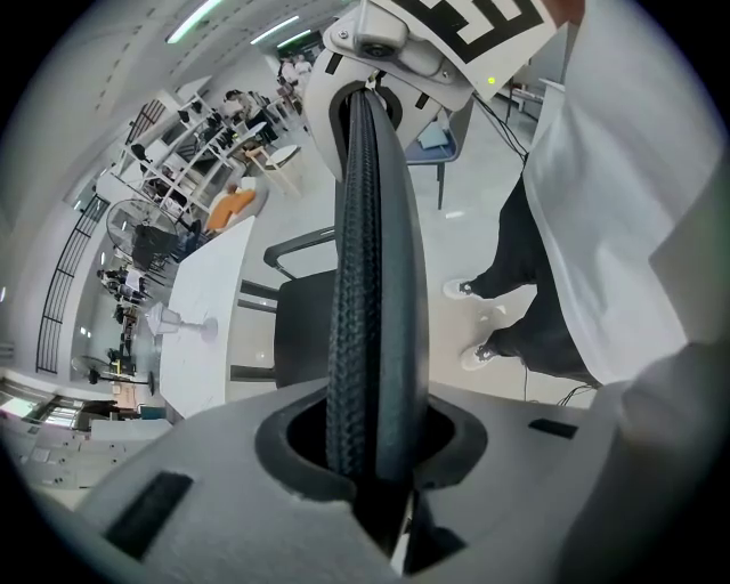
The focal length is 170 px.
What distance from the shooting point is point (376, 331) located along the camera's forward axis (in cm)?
6.5

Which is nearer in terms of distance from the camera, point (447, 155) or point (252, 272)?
point (447, 155)

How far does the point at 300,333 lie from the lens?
666 millimetres

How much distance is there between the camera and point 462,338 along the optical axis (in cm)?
88.4

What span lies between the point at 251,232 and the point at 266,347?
1057mm

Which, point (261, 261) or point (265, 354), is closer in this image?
point (265, 354)

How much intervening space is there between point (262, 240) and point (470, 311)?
2.04m

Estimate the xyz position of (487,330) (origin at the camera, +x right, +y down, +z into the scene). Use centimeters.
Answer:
(71.4, 22.7, 85.1)

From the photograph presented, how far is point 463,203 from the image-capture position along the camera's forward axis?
111.6 centimetres

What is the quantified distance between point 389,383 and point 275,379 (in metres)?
0.80

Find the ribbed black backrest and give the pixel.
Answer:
(371, 286)

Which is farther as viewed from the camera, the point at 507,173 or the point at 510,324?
the point at 507,173

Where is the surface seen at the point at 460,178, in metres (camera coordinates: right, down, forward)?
(0.818, -0.950, 1.187)

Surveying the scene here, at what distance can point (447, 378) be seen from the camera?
84.0 cm

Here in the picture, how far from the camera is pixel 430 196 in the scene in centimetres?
121.8

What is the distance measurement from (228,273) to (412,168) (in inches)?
65.74

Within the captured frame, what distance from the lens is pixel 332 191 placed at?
1.59 metres

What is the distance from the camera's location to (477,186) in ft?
3.68
